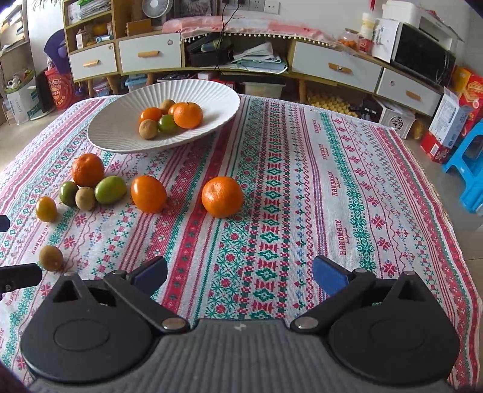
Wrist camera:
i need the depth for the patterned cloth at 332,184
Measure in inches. That's 9.2 in.
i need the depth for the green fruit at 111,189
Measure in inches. That's 7.8 in.
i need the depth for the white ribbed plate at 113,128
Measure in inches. That's 10.3 in.
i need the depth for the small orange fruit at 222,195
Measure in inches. That's 7.5 in.
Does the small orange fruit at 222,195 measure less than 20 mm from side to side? No.
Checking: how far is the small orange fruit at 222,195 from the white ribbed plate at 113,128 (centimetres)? Close to 20.0 cm.
